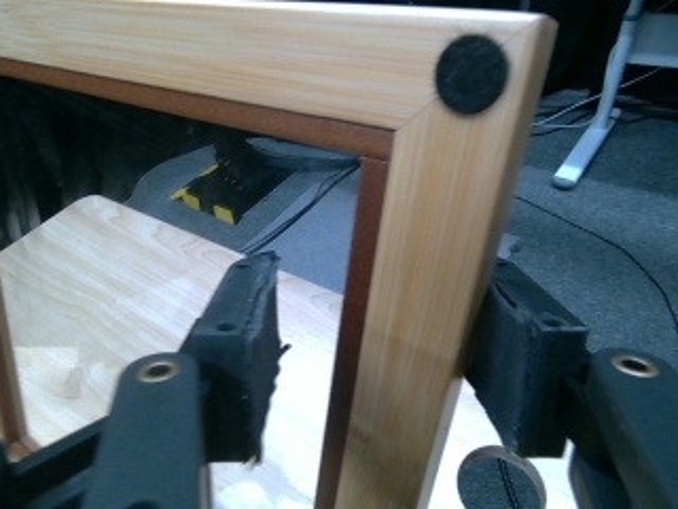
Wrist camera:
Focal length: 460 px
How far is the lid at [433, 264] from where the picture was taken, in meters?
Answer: 0.074 m from the camera.
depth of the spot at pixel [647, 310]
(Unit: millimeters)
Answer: Roughly 1106 mm from the viewpoint.
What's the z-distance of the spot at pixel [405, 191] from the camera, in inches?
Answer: Close to 2.9 in.
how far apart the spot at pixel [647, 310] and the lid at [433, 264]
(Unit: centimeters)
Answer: Somewhere around 126.5 cm.
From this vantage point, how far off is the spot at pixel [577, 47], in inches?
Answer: About 67.5 in from the camera.
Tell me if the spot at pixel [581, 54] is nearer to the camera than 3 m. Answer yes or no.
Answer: yes
